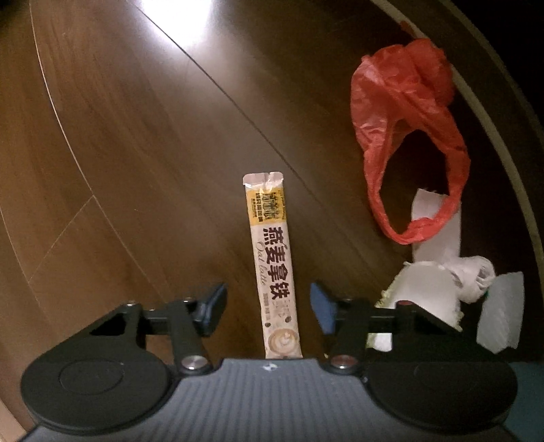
Q: What distance separates the dark brown wooden floor @ x=135, y=153 from the camera?
A: 7.6 in
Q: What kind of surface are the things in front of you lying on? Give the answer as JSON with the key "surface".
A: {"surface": "dark brown wooden floor"}
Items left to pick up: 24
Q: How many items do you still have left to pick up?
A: 24 items
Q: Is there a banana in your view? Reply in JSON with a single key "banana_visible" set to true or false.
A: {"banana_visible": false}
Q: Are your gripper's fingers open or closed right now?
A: Open
